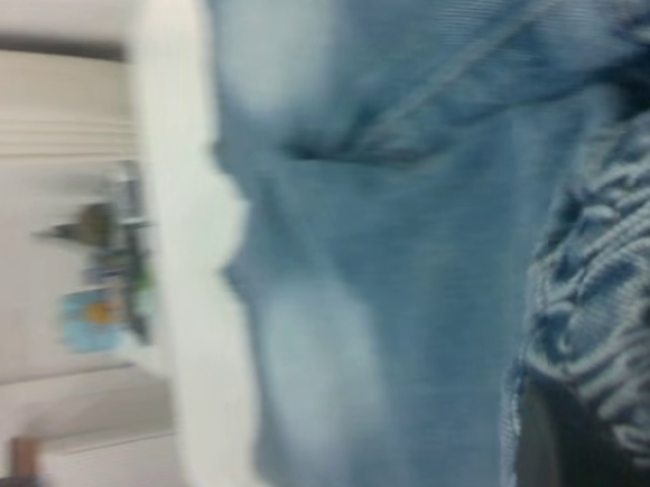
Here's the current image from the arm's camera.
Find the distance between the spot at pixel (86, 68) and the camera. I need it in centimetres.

Roughly 99.3 cm

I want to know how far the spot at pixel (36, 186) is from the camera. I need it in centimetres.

Roughly 229.3 cm

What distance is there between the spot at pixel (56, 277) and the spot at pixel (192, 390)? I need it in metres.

Roughly 2.355 m

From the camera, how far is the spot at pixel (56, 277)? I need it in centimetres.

Roughly 292.8 cm

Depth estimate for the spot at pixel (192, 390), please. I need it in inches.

Roughly 31.1 in

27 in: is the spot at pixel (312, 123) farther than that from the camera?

No

